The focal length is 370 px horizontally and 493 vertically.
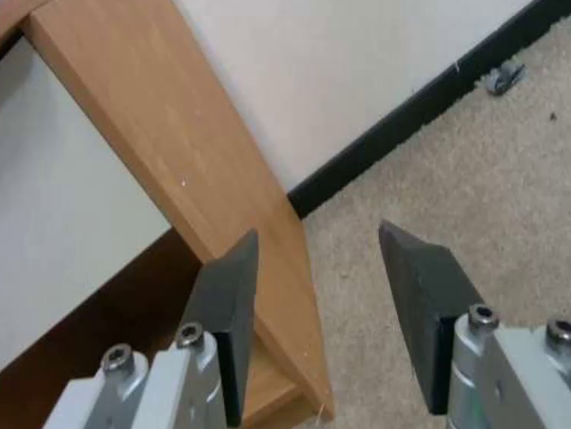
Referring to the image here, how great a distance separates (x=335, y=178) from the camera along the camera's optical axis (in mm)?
700

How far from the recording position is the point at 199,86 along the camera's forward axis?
0.509m

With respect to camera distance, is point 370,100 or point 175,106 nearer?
point 175,106

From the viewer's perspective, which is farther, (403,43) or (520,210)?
(403,43)

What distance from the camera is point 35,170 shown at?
0.297m

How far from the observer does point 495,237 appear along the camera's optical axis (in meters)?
0.477

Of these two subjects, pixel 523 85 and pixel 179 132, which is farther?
pixel 523 85

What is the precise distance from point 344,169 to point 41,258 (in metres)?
0.502

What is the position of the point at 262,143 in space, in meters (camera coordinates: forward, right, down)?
(0.662, -0.041, -0.096)

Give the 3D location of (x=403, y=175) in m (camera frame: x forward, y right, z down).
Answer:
(0.640, 0.207, -0.052)

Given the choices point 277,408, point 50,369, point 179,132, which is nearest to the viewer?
point 179,132

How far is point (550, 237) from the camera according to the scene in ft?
1.434

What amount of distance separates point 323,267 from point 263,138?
0.664 feet

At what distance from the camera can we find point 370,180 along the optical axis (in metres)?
0.677

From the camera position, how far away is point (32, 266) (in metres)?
0.334

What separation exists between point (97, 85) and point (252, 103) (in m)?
0.360

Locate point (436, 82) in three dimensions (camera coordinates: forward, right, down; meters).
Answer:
(0.652, 0.271, -0.177)

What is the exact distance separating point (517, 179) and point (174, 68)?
0.478 m

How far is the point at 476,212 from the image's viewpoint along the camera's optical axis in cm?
51.6

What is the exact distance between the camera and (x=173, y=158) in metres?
0.360

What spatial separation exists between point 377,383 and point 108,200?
1.141 ft

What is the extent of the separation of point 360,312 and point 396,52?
0.341m

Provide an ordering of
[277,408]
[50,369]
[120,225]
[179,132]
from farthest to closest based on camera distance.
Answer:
1. [50,369]
2. [277,408]
3. [179,132]
4. [120,225]
